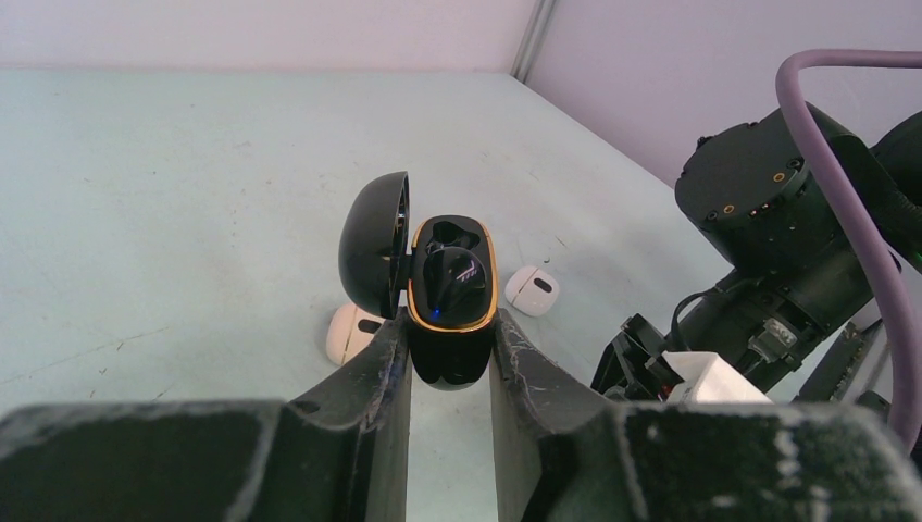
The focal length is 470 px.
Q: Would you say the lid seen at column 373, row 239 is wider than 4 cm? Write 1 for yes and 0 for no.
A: 0
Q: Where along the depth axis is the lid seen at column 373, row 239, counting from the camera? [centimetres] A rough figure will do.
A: 11 cm
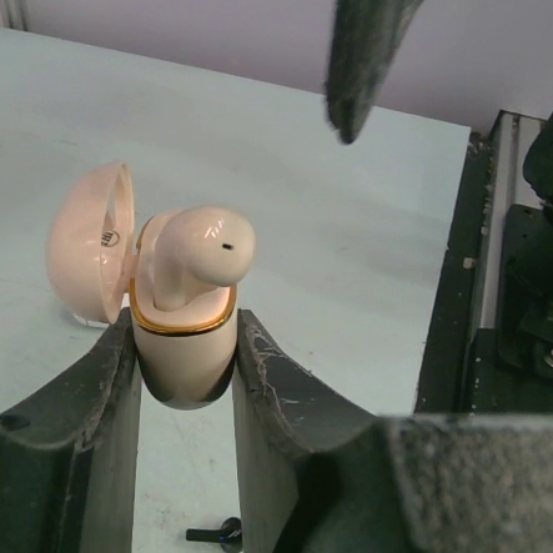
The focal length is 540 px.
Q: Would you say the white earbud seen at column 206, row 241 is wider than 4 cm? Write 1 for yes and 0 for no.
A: 0
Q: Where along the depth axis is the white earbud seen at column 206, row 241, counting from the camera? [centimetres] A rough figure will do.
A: 9 cm
